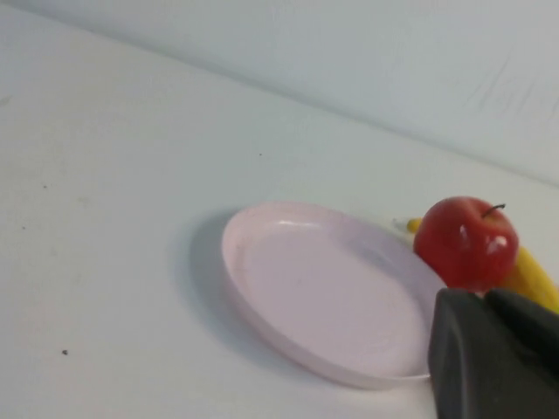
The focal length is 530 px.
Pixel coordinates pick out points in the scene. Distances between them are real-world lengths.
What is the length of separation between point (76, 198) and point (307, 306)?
0.19 meters

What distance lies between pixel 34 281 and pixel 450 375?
0.894 ft

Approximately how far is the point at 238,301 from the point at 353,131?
1.465 feet

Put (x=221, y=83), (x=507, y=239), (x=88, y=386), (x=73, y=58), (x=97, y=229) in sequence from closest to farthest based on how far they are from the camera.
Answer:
(x=88, y=386) < (x=97, y=229) < (x=507, y=239) < (x=73, y=58) < (x=221, y=83)

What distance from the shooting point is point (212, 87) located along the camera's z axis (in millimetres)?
688

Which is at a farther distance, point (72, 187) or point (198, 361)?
point (72, 187)

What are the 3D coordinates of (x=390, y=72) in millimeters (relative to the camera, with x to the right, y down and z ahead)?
(156, -198, 723)

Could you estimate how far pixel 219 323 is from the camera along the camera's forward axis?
33.0 cm

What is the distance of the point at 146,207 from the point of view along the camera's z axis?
0.41 metres

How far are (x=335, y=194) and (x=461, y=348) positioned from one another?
457 millimetres

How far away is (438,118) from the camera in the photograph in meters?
0.76

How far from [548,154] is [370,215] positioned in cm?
41.8

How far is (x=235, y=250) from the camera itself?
0.39 m

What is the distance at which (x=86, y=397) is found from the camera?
25.8 cm

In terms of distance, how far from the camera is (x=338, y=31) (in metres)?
0.69

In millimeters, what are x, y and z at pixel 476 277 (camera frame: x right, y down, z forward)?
(163, 49, 432)

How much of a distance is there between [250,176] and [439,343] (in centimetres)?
41.4

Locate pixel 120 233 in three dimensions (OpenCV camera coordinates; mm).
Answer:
(-110, 12, 374)

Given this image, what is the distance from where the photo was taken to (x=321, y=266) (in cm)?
41.6

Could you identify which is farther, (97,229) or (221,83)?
(221,83)

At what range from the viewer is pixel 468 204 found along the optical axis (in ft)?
1.47

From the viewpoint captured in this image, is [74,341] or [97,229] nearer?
[74,341]

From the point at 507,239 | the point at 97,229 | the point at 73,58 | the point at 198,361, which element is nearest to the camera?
the point at 198,361
